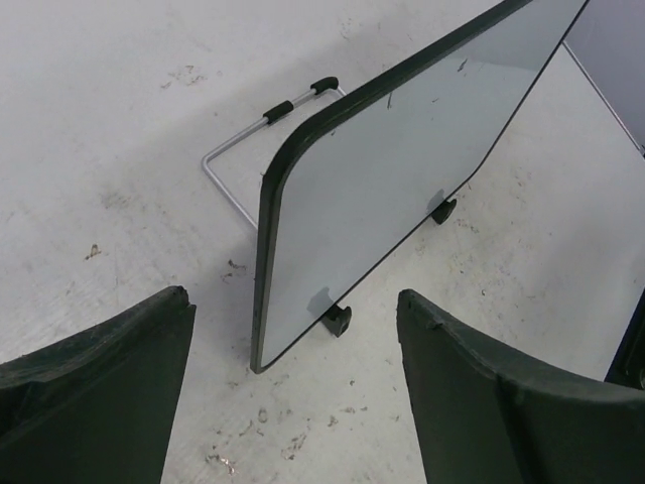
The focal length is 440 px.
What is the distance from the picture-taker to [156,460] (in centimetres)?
11.5

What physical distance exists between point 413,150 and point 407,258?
0.19 m

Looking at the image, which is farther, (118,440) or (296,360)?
(296,360)

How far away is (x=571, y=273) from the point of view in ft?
1.64

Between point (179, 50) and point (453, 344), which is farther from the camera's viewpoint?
point (179, 50)

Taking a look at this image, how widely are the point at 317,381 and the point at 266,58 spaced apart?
0.905 feet

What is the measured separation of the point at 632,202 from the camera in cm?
60.0

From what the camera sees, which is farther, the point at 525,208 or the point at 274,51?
the point at 525,208

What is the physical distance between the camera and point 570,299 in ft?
1.60

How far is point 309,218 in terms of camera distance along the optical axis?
0.17 meters

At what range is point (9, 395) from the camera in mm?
58

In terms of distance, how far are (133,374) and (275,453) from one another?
23.3cm

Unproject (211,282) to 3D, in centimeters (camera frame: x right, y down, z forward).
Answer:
(-8.0, 2.9, 31.0)

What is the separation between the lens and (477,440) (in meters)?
0.08

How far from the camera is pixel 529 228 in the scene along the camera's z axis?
1.599 feet

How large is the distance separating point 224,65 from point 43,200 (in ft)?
0.59

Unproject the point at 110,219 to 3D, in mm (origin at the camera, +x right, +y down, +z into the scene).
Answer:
(-144, -15, 289)

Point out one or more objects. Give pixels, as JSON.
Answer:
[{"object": "wire stand", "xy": [234, 142]}]
